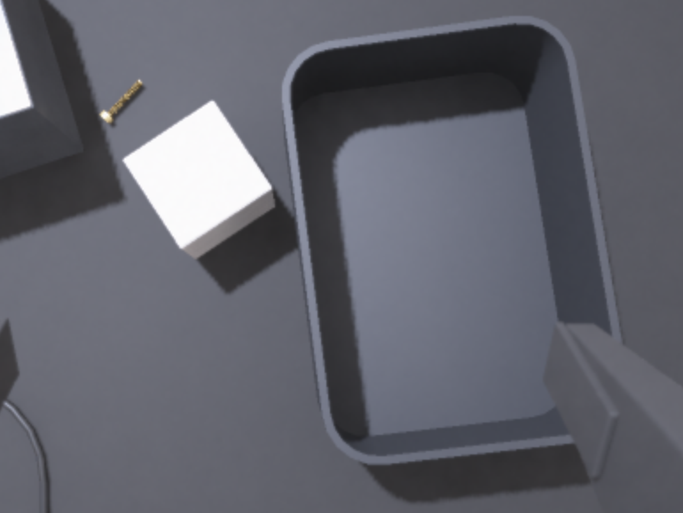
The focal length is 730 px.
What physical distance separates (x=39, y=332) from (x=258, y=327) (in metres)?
0.09

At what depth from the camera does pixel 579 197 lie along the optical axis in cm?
26.9

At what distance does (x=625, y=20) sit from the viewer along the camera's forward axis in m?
0.32

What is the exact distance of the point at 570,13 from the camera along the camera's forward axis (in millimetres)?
322

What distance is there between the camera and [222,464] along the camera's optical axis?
293mm

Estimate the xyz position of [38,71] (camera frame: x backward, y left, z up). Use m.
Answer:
(-0.264, 0.113, 0.069)

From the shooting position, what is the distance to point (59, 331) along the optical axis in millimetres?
294

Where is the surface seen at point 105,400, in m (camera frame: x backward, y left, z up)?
(-0.292, 0.097, -0.059)

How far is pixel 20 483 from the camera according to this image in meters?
0.29

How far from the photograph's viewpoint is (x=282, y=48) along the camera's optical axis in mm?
312

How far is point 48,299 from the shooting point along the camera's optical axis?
0.29m
